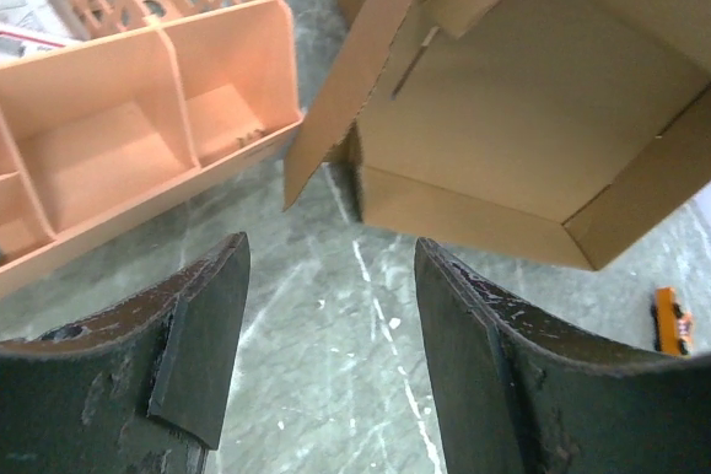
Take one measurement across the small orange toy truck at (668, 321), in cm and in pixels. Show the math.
Real span ≈ 3.8 cm
Opposite edges: (655, 321), (691, 321)
Apparent span = 691 - 655 = 36 px
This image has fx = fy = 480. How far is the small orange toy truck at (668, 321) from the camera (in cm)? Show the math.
Distance = focal length * real span / apparent span = 480 * 3.8 / 36 = 50.7 cm
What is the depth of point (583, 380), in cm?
5.2
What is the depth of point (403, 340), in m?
0.332
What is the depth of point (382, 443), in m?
0.292
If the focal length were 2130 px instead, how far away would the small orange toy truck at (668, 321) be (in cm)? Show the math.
Distance = focal length * real span / apparent span = 2130 * 3.8 / 36 = 224.8 cm
